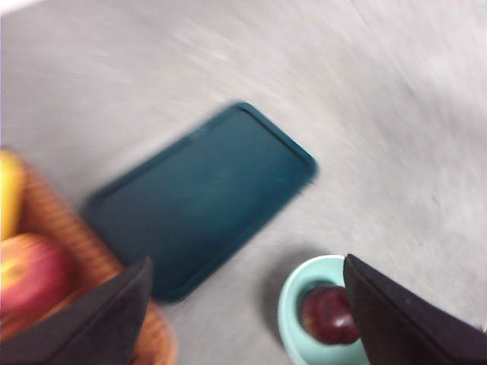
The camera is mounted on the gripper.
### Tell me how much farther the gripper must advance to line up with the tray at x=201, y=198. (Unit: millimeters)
286 mm.

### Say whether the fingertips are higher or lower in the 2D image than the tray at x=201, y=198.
Lower.

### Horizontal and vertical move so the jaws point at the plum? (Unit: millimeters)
74 mm to the right, 158 mm down.

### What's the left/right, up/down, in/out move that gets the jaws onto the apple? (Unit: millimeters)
184 mm to the left, 104 mm down, 141 mm forward.

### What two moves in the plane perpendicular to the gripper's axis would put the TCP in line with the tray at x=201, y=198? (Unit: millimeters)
60 mm to the left, 95 mm down.

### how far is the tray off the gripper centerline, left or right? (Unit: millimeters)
60 mm to the left.

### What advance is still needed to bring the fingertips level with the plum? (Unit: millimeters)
153 mm.

